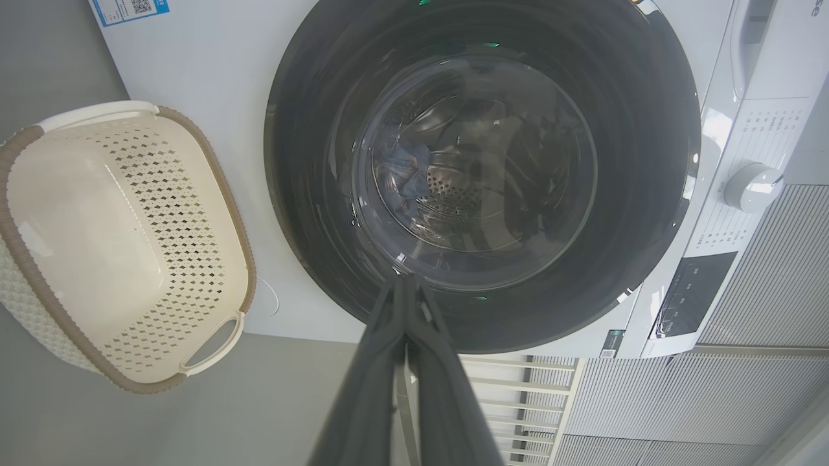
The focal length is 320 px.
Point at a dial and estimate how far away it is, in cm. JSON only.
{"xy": [751, 188], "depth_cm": 32.2}
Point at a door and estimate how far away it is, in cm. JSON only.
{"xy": [311, 193], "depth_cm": 37.5}
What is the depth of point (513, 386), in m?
0.549
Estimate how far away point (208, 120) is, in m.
0.399
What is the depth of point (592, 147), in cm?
34.1
